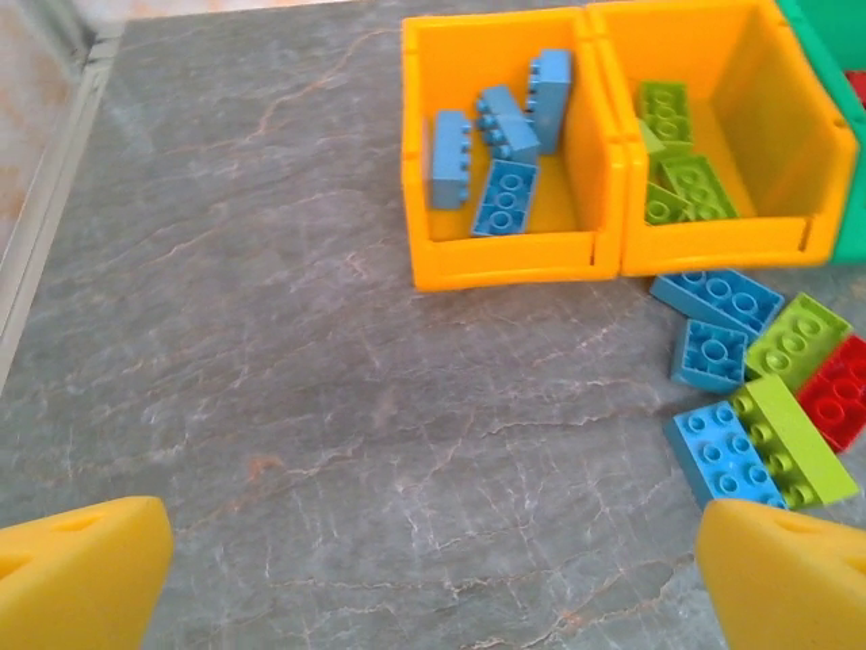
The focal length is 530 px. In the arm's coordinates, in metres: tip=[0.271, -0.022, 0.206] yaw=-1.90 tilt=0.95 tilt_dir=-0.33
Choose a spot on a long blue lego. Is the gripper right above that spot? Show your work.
Long blue lego: pixel (723, 467)
Going straight down, the gripper lands at: (444, 581)
Error right in the image ≈ 0.142 m
Error up in the image ≈ 0.049 m
Image right, in the arm's axes = (cos(yaw), sin(yaw)) = (cos(-1.90), sin(-1.90)) = (-0.323, -0.946)
Image up, in the arm's axes = (-sin(yaw), cos(yaw)) = (0.946, -0.323)
Move = error right × image right + error up × image up = 0.142 × (-0.323, -0.946) + 0.049 × (0.946, -0.323) = (0.000, -0.150) m
Target = tip + move = (0.271, -0.022) + (0.000, -0.150) = (0.271, -0.172) m
Length of the move = √(0.000² + (-0.150)²) = 0.150 m
Lined up (within 0.02 m)? 0.150 ≥ 0.02, so no
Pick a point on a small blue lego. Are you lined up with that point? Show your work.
Small blue lego: pixel (509, 188)
Going straight down, the gripper lands at: (444, 581)
Error right in the image ≈ 0.048 m
Error up in the image ≈ 0.230 m
Image right, in the arm's axes = (cos(yaw), sin(yaw)) = (cos(-1.90), sin(-1.90)) = (-0.323, -0.946)
Image up, in the arm's axes = (-sin(yaw), cos(yaw)) = (0.946, -0.323)
Move = error right × image right + error up × image up = 0.048 × (-0.323, -0.946) + 0.230 × (0.946, -0.323) = (0.202, -0.120) m
Target = tip + move = (0.271, -0.022) + (0.202, -0.120) = (0.473, -0.142) m
Length of the move = √(0.202² + (-0.120)²) = 0.235 m
Lined up (within 0.02 m)? 0.235 ≥ 0.02, so no
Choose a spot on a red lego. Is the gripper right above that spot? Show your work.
Red lego: pixel (831, 396)
Going straight down, the gripper lands at: (444, 581)
Error right in the image ≈ 0.207 m
Error up in the image ≈ 0.084 m
Image right, in the arm's axes = (cos(yaw), sin(yaw)) = (cos(-1.90), sin(-1.90)) = (-0.323, -0.946)
Image up, in the arm's axes = (-sin(yaw), cos(yaw)) = (0.946, -0.323)
Move = error right × image right + error up × image up = 0.207 × (-0.323, -0.946) + 0.084 × (0.946, -0.323) = (0.013, -0.223) m
Target = tip + move = (0.271, -0.022) + (0.013, -0.223) = (0.284, -0.245) m
Length of the move = √(0.013² + (-0.223)²) = 0.223 m
Lined up (within 0.02 m)? 0.223 ≥ 0.02, so no
